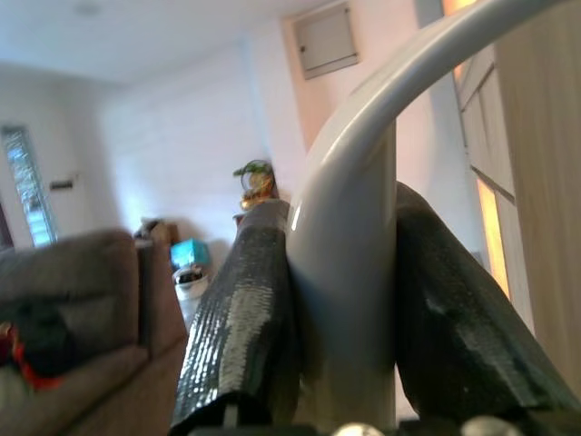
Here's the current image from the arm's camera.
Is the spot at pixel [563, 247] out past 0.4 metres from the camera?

yes

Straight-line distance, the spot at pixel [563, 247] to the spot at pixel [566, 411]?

around 93.2 centimetres

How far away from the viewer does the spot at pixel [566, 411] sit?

around 7.2 centimetres

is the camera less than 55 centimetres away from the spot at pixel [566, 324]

no

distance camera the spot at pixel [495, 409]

around 7.5 centimetres

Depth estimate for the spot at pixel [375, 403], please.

around 7.3 centimetres

